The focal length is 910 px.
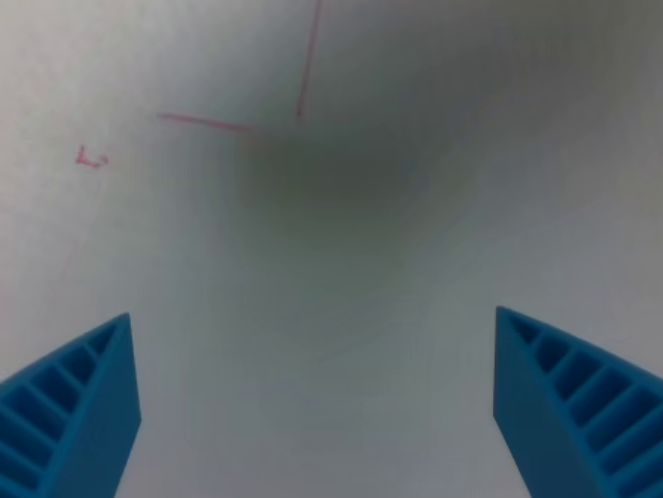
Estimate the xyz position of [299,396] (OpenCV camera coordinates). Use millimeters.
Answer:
(-13, 61, 374)

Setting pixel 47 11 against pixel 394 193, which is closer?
pixel 47 11

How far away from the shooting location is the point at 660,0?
327mm

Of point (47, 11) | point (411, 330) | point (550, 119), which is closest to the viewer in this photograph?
point (47, 11)

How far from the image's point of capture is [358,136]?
0.34 m

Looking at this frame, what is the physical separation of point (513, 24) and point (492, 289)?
10.1 centimetres

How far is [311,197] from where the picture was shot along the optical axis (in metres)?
0.34

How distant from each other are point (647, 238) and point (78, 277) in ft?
0.72

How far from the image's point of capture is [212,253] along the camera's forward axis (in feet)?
1.15

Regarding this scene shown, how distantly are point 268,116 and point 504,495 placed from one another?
193 millimetres

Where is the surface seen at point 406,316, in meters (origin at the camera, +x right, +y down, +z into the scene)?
(0.030, 0.027, 0.364)

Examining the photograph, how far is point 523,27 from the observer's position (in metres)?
0.33

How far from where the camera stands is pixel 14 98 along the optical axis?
0.33 metres

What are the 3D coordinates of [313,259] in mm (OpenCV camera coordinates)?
(-7, 4, 354)

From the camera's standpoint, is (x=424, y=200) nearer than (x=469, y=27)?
No

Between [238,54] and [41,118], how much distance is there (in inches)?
2.95

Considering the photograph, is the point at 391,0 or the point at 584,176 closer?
the point at 391,0

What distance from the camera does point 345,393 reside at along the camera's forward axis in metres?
0.38

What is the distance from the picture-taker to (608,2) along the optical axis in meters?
0.33

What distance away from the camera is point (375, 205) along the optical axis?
34.8 cm

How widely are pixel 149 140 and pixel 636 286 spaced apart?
197 mm

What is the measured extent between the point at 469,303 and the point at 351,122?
0.287ft

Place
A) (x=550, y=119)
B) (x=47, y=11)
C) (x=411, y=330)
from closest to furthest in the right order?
(x=47, y=11), (x=550, y=119), (x=411, y=330)
